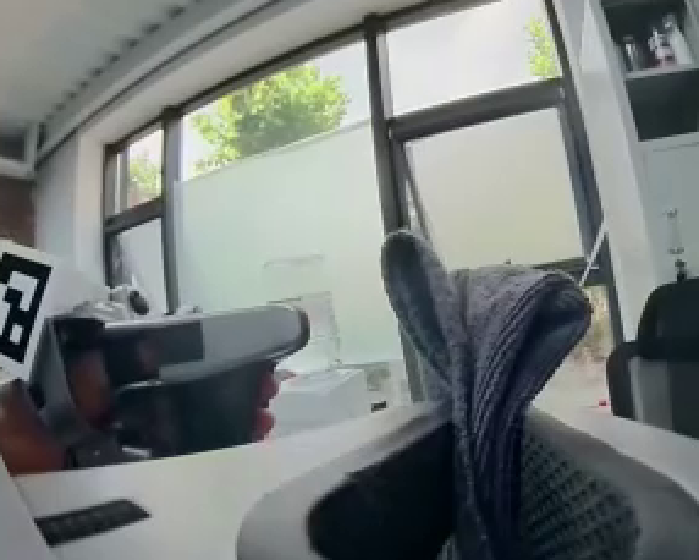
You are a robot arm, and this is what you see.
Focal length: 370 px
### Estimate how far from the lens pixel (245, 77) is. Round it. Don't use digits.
ninety-one inches

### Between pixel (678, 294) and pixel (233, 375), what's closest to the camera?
pixel (233, 375)

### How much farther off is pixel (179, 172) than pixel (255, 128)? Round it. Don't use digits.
fifteen inches

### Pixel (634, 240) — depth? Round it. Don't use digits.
thirty-two inches

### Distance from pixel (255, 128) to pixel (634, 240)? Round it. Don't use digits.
eighty-seven inches

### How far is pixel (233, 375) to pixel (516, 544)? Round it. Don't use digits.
six inches

